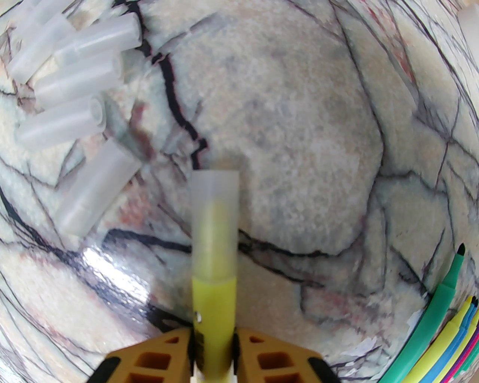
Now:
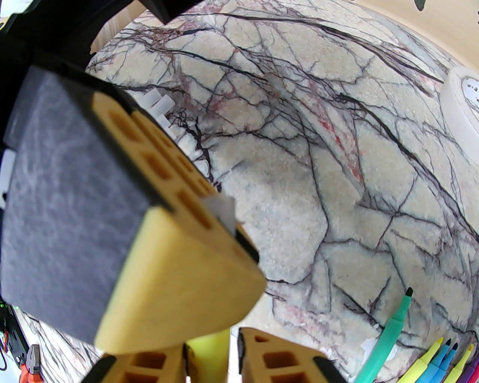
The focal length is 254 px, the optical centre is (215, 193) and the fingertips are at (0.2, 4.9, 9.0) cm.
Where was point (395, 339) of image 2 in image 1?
[445, 309]
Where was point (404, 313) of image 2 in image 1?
[456, 278]
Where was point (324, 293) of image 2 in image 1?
[378, 263]
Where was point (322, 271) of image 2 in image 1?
[378, 227]
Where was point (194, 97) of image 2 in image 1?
out of view
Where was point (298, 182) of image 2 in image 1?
[329, 61]
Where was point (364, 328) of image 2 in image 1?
[414, 300]
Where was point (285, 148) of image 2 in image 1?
[295, 4]
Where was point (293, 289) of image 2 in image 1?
[336, 264]
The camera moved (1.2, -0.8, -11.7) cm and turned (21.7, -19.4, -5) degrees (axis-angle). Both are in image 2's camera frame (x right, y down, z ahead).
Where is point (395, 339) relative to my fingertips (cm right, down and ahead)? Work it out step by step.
Same point in image 1: (445, 309)
Lens distortion: too large to triangulate
Estimated depth: about 11.8 cm
Right of the camera: about 13.0 cm
Down from the camera: about 10.5 cm
From the fingertips = (right, down, depth) - fingertips = (13.0, 10.5, 11.8) - (0.2, 4.9, 9.0) = (12.8, 5.6, 2.8) cm
Between the fingers? no
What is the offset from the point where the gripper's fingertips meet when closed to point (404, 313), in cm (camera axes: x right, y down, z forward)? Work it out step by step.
Same point in image 1: (456, 278)
Lens distortion: too large to triangulate
Estimated depth: about 12.3 cm
Right of the camera: about 13.6 cm
Down from the camera: about 8.7 cm
From the fingertips = (right, down, depth) - fingertips = (13.6, 8.7, 12.3) - (0.2, 4.9, 9.0) = (13.4, 3.8, 3.3) cm
Between the fingers? no
